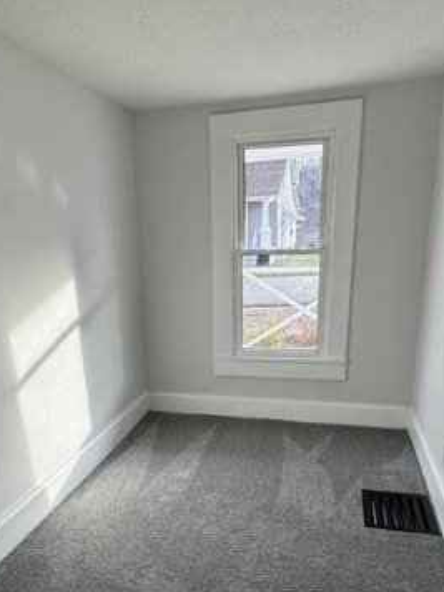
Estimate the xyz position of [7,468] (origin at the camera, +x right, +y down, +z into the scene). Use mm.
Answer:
(-1016, 819, 2155)

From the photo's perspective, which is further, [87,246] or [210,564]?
[87,246]

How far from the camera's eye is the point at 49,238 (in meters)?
2.60

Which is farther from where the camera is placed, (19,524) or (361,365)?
(361,365)

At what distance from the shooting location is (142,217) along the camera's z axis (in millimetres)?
3812

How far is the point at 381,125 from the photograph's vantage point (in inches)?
136

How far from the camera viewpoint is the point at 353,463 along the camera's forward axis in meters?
3.01

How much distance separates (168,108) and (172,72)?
2.53 ft

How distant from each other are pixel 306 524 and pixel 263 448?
0.93 meters

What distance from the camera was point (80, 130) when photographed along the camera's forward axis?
298 cm

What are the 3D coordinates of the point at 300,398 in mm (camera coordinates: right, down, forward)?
(591, 816, 3746)

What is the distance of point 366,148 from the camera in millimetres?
3487

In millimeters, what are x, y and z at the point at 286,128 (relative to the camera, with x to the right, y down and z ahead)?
(404, -1024, 3551)

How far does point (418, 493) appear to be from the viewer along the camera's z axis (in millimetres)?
2644

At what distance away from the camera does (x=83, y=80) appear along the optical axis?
300 centimetres

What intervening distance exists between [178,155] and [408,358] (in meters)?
2.16

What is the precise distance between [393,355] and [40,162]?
258cm

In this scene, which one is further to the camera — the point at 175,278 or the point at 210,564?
the point at 175,278

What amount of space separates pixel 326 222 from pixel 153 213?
4.05 feet

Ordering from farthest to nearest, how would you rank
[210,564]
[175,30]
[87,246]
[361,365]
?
[361,365] > [87,246] > [175,30] > [210,564]

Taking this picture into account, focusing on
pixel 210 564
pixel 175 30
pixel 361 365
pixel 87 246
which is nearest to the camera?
pixel 210 564

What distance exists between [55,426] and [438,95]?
9.81 ft

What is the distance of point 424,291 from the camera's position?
3.44 metres
